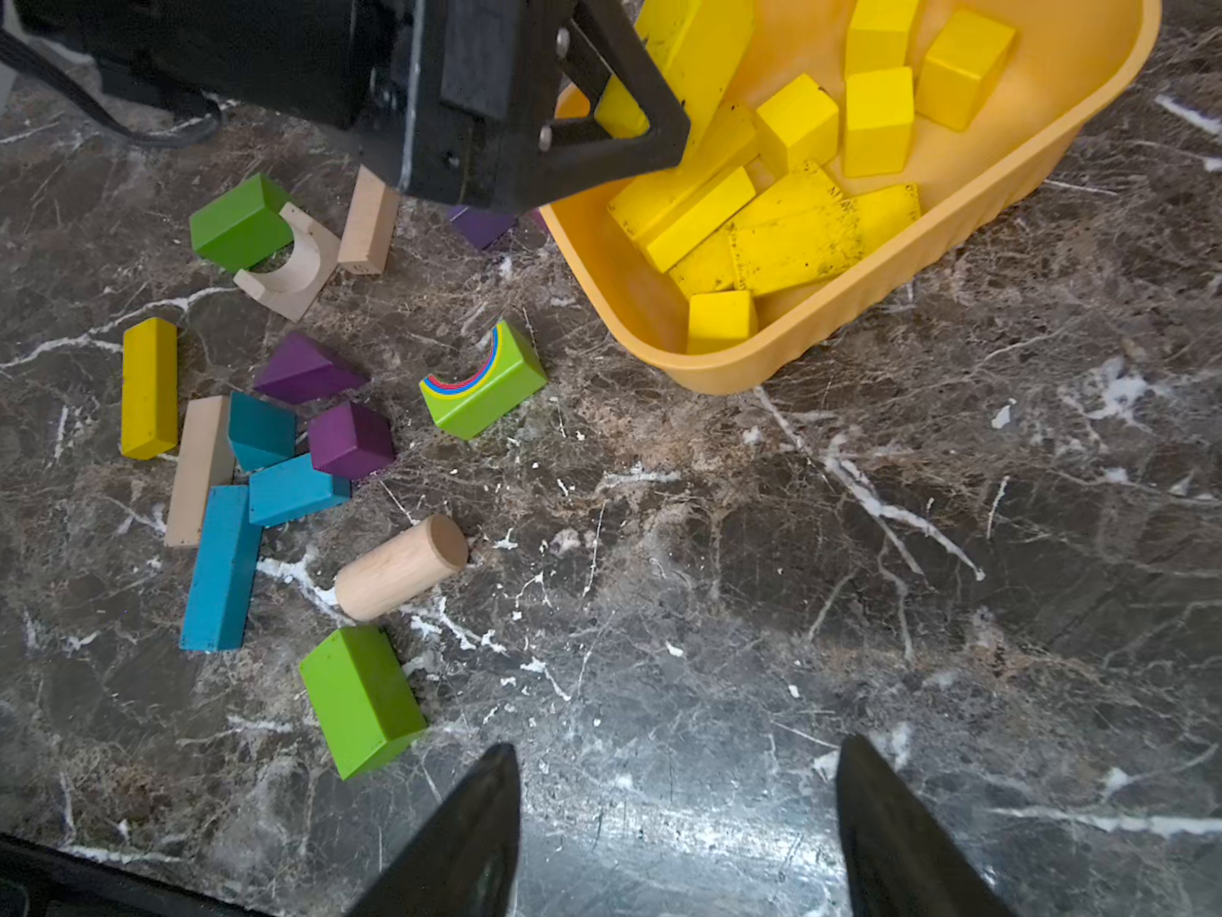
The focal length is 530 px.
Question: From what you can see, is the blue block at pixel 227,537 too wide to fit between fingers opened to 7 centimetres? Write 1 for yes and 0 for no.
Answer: 0

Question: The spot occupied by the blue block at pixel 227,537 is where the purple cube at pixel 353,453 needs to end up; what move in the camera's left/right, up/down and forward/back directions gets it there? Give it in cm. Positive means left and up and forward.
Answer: [8.9, -4.6, 2.4]

